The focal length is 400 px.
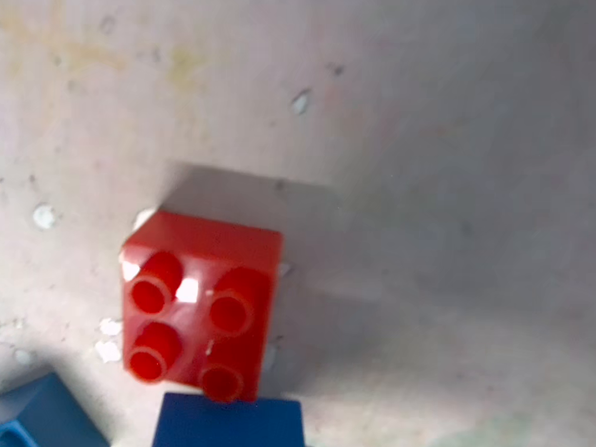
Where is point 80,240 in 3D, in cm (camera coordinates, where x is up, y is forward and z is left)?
(-0.4, 9.8, 5.9)

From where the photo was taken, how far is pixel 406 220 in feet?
0.309

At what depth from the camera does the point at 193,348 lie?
0.085m

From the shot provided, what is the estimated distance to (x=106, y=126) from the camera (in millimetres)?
88

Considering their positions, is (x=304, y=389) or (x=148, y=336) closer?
(x=148, y=336)

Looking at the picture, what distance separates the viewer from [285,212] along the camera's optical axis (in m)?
0.094

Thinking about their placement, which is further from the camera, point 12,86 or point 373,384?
point 373,384

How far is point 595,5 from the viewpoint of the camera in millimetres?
81

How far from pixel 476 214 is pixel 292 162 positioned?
0.040 meters

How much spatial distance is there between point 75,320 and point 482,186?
10.9 cm

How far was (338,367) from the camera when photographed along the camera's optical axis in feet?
0.353

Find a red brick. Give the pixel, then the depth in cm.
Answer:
[199,300], 8.1 cm

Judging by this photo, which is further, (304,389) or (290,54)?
(304,389)

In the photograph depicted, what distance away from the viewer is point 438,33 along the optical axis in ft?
0.270

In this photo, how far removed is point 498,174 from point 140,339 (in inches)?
3.21

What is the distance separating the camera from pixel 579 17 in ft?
0.269

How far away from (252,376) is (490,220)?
5.9 centimetres

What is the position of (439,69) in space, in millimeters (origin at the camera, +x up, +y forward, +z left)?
(27, 84, -26)
